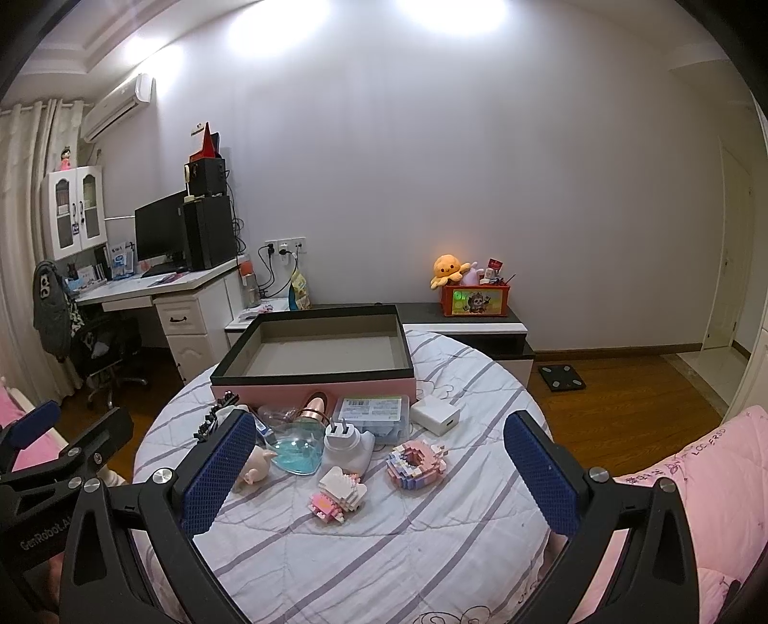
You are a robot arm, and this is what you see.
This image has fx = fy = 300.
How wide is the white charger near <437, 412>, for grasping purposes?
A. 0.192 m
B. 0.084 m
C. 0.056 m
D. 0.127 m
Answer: C. 0.056 m
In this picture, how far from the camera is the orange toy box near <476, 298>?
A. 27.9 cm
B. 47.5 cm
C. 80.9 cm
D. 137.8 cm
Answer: D. 137.8 cm
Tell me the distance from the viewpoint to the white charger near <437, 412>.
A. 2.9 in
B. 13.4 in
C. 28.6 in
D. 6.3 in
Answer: B. 13.4 in
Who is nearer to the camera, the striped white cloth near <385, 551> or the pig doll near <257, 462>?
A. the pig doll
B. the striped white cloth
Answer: B. the striped white cloth
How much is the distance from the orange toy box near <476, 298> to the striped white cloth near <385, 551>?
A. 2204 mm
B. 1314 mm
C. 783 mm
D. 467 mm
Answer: B. 1314 mm
